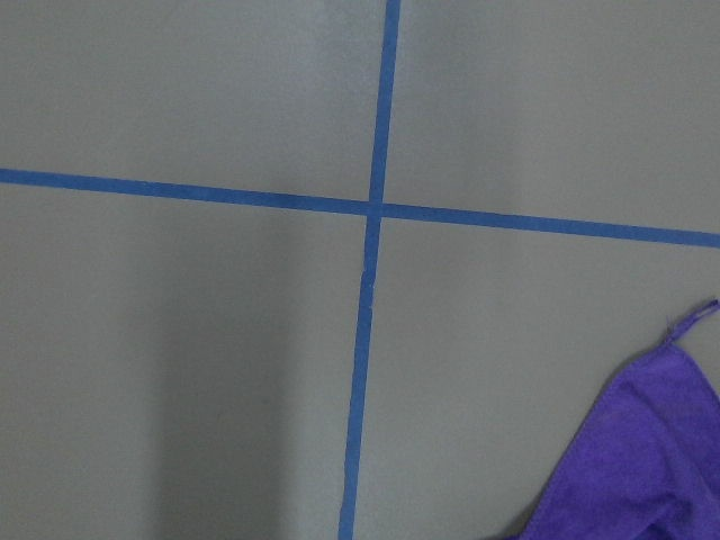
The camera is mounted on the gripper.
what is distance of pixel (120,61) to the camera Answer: 14.3 inches
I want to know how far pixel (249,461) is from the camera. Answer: 13.9 inches
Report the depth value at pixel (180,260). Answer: 14.1 inches
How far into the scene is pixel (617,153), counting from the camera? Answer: 14.5 inches
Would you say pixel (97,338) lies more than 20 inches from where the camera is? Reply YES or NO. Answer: NO
